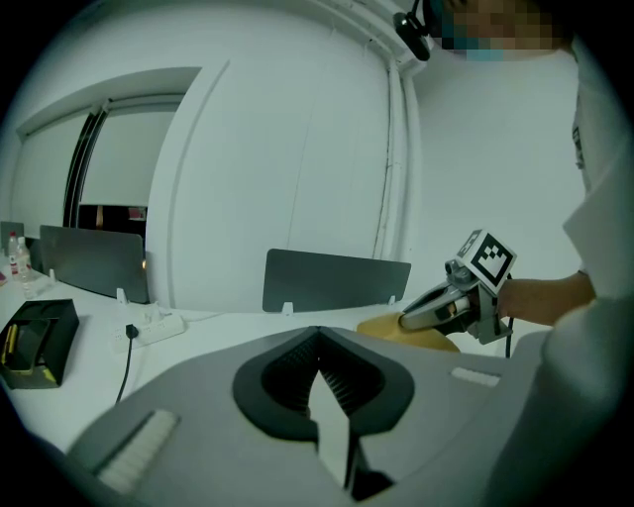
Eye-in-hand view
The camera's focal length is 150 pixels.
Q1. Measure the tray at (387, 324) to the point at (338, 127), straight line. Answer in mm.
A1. 870 millimeters

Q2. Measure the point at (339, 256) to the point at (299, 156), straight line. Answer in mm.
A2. 465 millimeters

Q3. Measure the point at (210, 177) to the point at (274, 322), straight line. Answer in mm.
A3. 585 millimeters

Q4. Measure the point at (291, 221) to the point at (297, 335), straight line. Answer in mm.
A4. 565 millimeters

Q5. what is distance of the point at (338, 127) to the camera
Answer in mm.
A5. 634 millimeters

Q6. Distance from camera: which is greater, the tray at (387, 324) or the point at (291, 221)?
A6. The point at (291, 221)

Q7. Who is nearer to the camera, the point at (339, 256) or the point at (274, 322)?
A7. The point at (274, 322)

